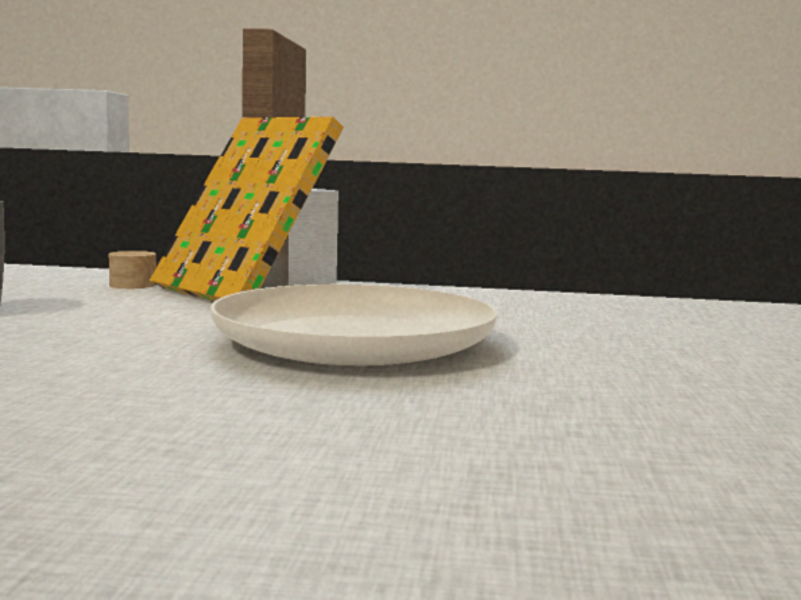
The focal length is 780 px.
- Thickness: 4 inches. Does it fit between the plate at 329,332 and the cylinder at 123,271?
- Yes.
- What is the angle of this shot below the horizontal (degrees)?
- 10°.
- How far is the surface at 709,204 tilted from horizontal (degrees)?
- 90°.
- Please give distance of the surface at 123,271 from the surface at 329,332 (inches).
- 10 inches.
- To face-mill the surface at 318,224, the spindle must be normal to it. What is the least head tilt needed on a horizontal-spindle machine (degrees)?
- 0°.
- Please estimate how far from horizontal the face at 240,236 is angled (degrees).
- 57°.
